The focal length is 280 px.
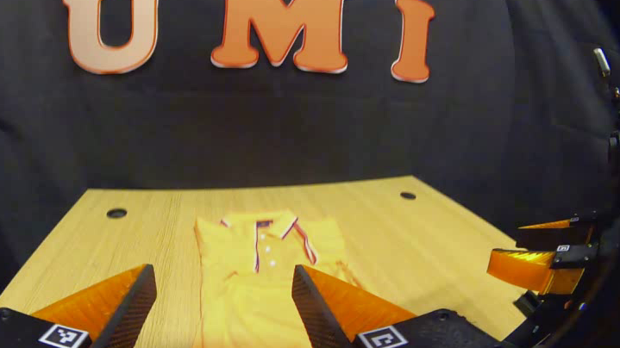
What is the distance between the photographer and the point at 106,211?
21.44 inches

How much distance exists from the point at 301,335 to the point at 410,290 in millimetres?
216

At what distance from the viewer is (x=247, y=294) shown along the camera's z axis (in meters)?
0.396

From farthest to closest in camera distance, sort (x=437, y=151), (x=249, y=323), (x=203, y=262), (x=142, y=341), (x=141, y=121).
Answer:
(x=437, y=151) > (x=141, y=121) > (x=203, y=262) > (x=249, y=323) > (x=142, y=341)

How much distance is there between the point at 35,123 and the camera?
46.7cm

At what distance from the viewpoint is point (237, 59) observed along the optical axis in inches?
23.74

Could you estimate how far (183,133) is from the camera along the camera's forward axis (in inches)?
25.65

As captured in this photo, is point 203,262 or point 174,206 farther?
point 174,206

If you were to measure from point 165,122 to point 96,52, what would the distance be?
0.288 meters

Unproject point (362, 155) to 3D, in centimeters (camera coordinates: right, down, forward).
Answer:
(16.1, -6.0, 82.5)

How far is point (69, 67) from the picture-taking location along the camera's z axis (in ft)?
1.544

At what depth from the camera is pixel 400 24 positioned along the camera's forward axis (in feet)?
2.232

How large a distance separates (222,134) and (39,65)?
584 mm

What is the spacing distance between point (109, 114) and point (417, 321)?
77.8 centimetres

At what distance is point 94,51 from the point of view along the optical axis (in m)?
0.461

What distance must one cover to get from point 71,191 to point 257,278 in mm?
644

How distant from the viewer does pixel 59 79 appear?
1.539ft

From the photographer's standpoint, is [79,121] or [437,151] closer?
[79,121]

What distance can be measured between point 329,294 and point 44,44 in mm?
861

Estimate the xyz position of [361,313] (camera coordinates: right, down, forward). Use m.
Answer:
(0.028, 0.068, 0.106)

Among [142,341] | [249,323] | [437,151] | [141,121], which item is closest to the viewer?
[142,341]

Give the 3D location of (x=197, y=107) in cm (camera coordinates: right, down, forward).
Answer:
(-27.9, -19.4, 63.9)

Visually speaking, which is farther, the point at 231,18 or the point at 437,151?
the point at 437,151
